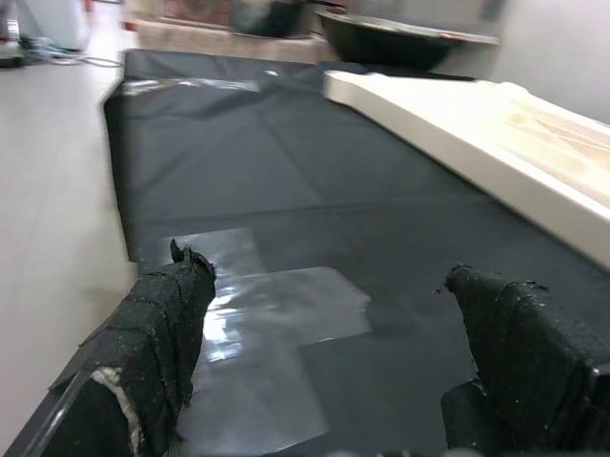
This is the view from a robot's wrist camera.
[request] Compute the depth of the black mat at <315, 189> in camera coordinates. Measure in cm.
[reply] About 33.8 cm
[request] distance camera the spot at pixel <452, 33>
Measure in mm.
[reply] About 822 mm
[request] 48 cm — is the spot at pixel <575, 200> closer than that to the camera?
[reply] Yep
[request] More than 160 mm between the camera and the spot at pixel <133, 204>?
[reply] Yep
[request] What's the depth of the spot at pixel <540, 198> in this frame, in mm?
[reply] About 358 mm
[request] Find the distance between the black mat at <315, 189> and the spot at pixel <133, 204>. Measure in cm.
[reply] About 14.4 cm
